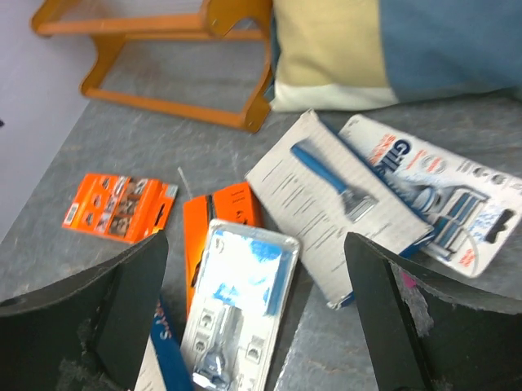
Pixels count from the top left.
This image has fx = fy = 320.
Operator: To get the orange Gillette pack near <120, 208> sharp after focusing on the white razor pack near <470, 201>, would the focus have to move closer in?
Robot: No
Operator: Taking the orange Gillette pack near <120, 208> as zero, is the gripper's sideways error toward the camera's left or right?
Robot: Right
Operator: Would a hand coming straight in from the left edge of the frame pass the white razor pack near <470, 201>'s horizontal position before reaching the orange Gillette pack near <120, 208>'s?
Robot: No
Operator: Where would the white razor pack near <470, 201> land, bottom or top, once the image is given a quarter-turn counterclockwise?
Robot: Top
